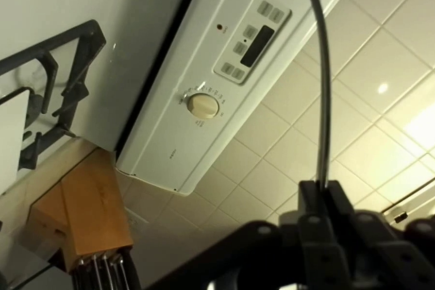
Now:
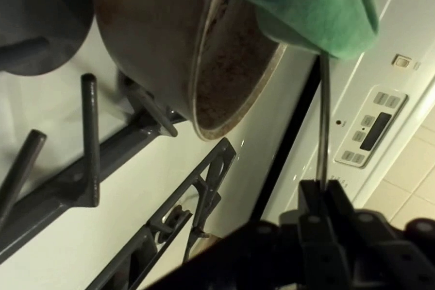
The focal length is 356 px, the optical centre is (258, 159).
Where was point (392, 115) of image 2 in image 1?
[275, 31]
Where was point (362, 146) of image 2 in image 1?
[242, 60]
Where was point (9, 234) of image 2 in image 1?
out of view
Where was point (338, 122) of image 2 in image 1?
[219, 26]
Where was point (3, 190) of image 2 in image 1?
out of view
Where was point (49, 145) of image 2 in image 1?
out of view
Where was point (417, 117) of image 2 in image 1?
[298, 38]
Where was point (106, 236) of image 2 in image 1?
out of view
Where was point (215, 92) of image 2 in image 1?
out of view
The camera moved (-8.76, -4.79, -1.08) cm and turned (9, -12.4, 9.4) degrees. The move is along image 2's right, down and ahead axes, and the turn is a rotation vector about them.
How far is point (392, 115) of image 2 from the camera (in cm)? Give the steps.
Same point in image 1: (275, 31)
Lens distortion: small
Corrected for the turn = (275, 31) rotated by (-9, 12.4, -9.4) degrees = (335, 81)
Shift in x = 335 - 392 = -57 px
Pixels from centre = 335 - 258 = 77 px
Depth = (focal length * move right - pixels from centre * move ahead) / shift = (356 * (-8.76) - 77 * (-1.08)) / (-57) = (-3118.56 - (-83.16)) / (-57) = -3035.4 / (-57) = 53.3 cm
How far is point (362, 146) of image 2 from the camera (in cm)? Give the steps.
Same point in image 1: (242, 60)
Lens distortion: small
Corrected for the turn = (242, 60) rotated by (-9, 12.4, -9.4) degrees = (308, 115)
Shift in x = 308 - 362 = -54 px
Pixels from centre = 308 - 258 = 50 px
Depth = (focal length * move right - pixels from centre * move ahead) / shift = (356 * (-8.76) - 50 * (-1.08)) / (-54) = (-3118.56 - (-54)) / (-54) = -3064.56 / (-54) = 56.8 cm
